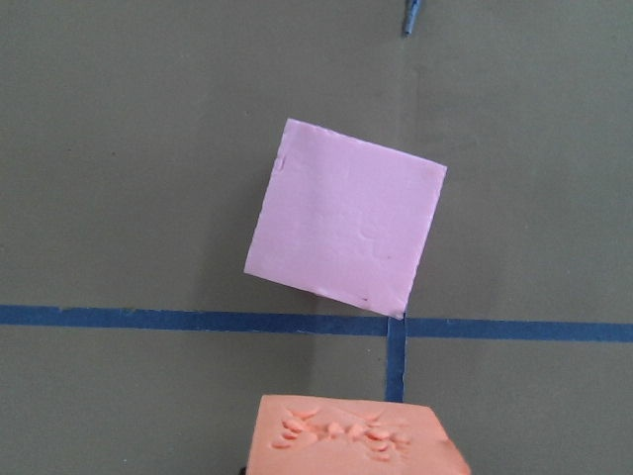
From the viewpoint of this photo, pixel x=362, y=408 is 0.145 m away.
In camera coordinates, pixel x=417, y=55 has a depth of 0.229 m.
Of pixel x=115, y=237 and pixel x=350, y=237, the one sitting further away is pixel x=115, y=237.
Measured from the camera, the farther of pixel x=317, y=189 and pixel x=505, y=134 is pixel x=505, y=134.
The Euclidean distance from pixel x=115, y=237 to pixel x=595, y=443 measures 0.268 m.
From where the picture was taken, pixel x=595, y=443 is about 0.239 m away.
